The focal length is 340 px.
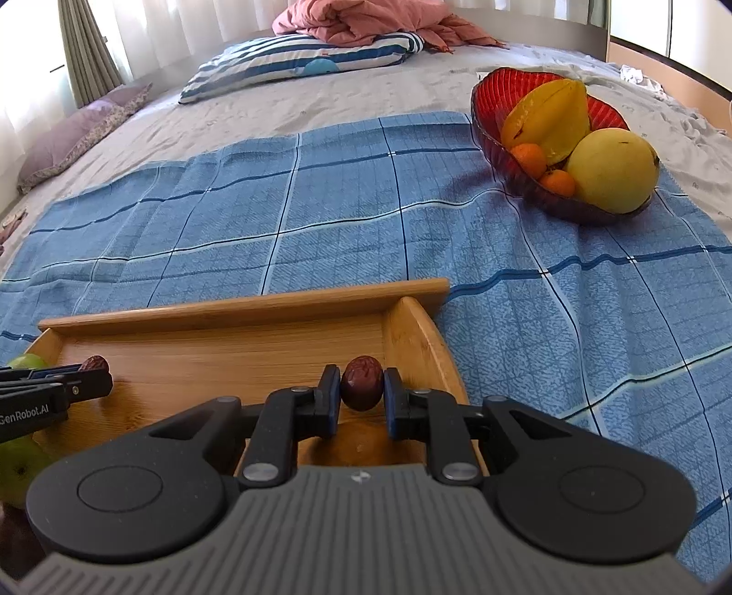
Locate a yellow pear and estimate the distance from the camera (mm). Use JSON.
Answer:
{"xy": [611, 169], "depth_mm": 218}

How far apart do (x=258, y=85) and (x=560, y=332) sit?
93.1cm

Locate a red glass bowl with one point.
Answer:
(508,95)

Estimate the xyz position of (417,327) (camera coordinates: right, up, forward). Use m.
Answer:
(0.029, -0.019, 0.181)

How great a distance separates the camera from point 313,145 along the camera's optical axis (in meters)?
0.394

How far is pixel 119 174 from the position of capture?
1.705 ft

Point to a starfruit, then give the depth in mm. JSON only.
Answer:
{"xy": [549, 119], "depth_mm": 264}

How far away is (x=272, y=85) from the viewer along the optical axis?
2.497ft

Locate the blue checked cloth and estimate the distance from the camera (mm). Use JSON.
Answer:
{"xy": [343, 206], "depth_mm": 307}

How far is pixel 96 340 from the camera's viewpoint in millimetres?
223

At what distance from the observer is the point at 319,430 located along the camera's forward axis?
9.3 centimetres

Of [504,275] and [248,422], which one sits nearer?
[248,422]

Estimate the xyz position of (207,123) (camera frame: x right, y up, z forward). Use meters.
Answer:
(-0.330, 0.354, 0.608)

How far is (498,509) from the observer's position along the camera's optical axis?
4.5 cm

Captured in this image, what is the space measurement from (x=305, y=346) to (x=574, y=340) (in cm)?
16.5

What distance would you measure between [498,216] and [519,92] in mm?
180

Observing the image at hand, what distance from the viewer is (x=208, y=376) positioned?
0.639 feet

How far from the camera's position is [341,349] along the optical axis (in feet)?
0.653

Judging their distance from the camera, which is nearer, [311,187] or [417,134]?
[311,187]

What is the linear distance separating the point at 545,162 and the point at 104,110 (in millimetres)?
1490

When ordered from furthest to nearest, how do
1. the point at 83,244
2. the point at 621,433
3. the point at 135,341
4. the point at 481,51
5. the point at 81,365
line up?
the point at 481,51, the point at 83,244, the point at 135,341, the point at 81,365, the point at 621,433

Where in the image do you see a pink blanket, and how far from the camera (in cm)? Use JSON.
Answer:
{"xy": [366, 20], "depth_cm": 69.1}
